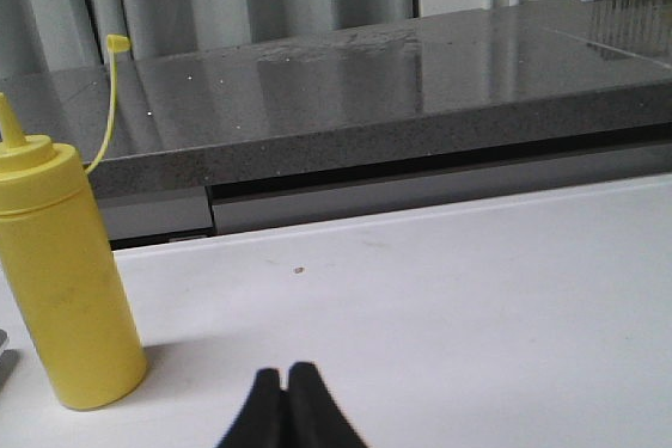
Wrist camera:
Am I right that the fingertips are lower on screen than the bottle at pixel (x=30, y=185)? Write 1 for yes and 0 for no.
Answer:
1
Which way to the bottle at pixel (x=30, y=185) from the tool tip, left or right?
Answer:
left
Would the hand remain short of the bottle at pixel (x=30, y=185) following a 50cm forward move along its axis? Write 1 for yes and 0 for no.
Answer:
0
